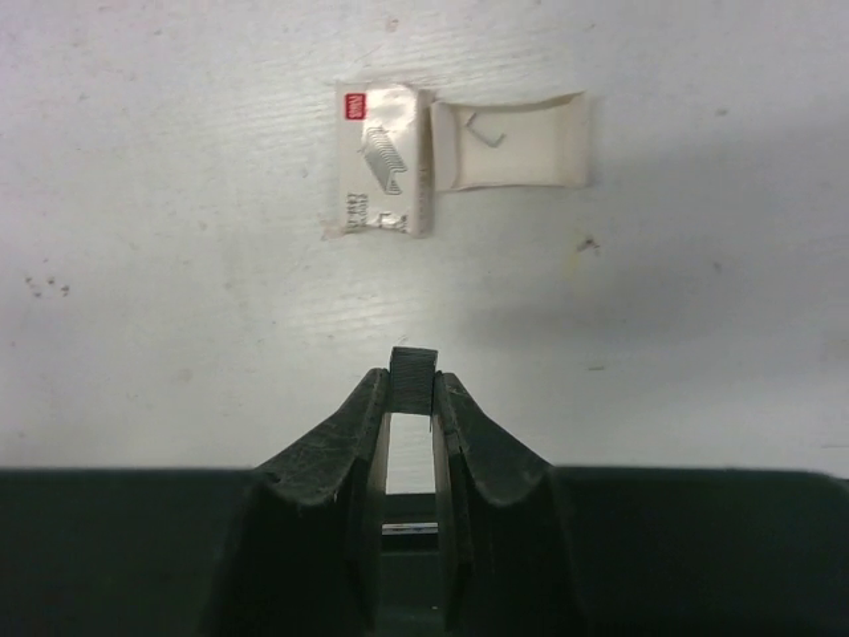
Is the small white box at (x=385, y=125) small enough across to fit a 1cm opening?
nope
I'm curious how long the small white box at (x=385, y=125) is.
In real life, the small white box at (x=385, y=125) is about 4.7cm long.
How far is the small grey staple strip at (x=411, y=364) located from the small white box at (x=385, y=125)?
The real-world distance between the small grey staple strip at (x=411, y=364) and the small white box at (x=385, y=125) is approximately 8.5cm.
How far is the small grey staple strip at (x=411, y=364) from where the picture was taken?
The small grey staple strip at (x=411, y=364) has a depth from the camera of 14.2cm.
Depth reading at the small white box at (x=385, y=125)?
The range from the camera to the small white box at (x=385, y=125) is 17.6cm.
